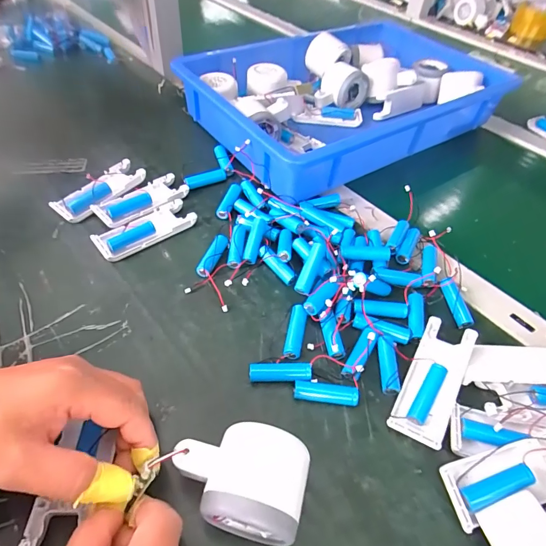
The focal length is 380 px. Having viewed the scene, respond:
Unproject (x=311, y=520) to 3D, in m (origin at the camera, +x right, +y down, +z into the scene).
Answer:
(0.025, 0.165, 0.256)

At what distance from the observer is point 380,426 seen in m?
0.300

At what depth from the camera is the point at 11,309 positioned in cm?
34.6

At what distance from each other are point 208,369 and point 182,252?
139mm

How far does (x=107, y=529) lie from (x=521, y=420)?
0.967 ft

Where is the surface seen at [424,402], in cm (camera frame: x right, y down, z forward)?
(11.7, 10.0, 29.8)

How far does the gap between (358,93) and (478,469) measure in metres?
0.518

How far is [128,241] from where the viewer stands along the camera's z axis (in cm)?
39.9

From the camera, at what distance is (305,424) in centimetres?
29.9

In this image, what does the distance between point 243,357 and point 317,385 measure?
0.067 meters

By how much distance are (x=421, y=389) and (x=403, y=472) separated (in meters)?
0.063

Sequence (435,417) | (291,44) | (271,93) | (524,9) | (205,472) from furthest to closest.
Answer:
(524,9), (291,44), (271,93), (435,417), (205,472)

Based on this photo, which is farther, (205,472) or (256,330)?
(256,330)

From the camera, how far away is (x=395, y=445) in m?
0.292

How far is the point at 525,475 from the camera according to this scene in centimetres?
26.2

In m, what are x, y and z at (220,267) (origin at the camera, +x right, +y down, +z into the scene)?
(-0.053, -0.005, 0.387)

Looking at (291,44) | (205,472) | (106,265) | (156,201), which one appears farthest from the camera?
(291,44)

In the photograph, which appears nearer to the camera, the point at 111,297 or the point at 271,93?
the point at 111,297

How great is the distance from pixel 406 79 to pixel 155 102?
1.250ft

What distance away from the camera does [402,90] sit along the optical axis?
0.576 m

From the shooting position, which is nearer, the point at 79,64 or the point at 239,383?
the point at 239,383

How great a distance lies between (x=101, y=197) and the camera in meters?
0.428

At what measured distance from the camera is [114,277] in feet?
1.241
